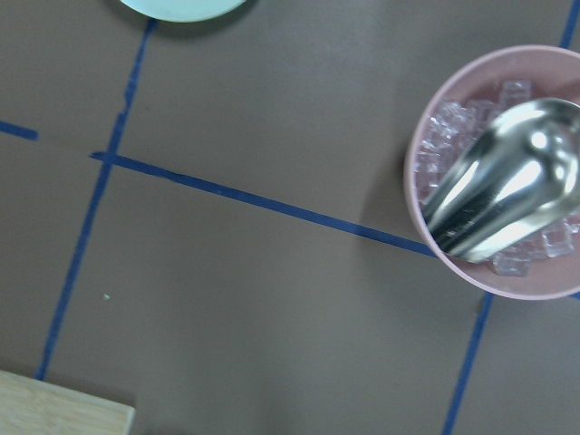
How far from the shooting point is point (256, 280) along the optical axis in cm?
41.5

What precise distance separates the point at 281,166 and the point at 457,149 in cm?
16.4

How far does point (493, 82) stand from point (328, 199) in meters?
0.18

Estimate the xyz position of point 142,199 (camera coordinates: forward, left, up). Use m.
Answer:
(0.409, 0.145, 0.016)

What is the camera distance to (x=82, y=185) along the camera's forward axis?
407 mm

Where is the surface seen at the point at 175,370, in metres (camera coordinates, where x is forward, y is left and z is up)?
(0.412, 0.114, -0.152)

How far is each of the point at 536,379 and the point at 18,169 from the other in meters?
0.56

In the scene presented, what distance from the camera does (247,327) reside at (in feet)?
1.36

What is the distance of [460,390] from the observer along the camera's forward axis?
424 mm

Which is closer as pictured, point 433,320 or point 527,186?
point 527,186

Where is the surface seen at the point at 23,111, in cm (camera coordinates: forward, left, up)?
(40.5, 26.0, 10.2)

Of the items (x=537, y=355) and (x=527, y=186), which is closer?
(x=527, y=186)

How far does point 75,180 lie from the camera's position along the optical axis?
1.334 feet

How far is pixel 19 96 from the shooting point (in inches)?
15.94

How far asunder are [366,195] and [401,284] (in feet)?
0.32

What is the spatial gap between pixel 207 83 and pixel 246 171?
94mm

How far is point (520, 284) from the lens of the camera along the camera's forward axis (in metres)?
0.36

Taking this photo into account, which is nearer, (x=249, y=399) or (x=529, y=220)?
(x=529, y=220)

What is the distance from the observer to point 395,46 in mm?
418

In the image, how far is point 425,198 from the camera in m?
0.36

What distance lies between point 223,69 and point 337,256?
0.712 feet
